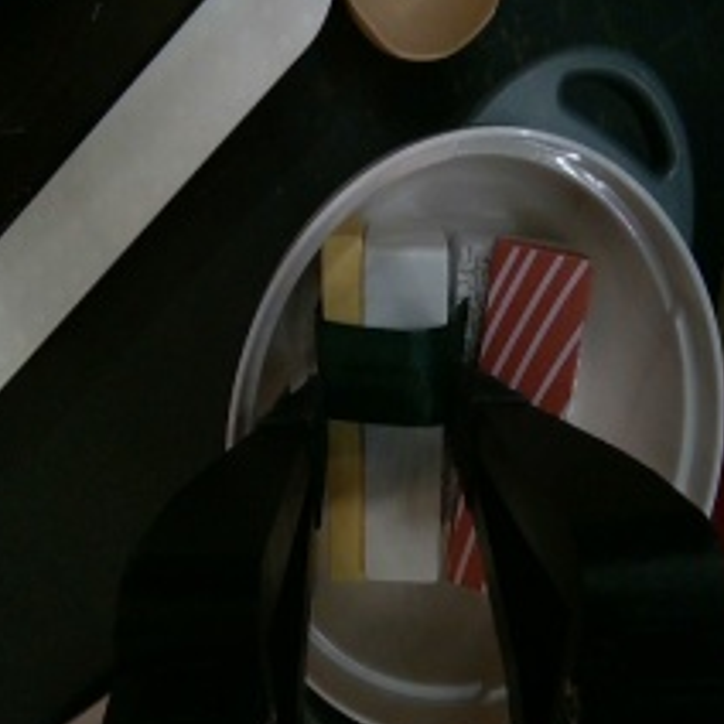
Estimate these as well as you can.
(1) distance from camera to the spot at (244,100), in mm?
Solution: That's 142 millimetres.
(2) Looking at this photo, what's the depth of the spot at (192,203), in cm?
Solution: Estimated at 16.9 centimetres.
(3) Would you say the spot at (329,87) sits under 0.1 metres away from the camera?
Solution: No
